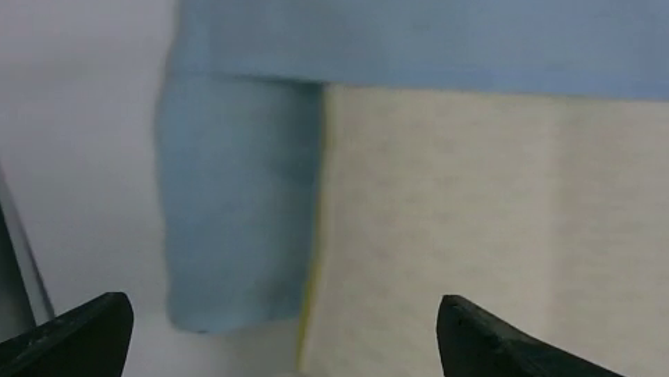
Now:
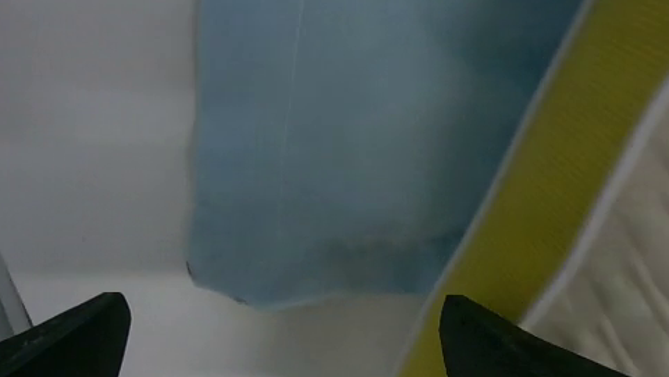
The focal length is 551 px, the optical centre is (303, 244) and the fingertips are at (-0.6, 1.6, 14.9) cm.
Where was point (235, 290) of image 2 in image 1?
[198, 328]
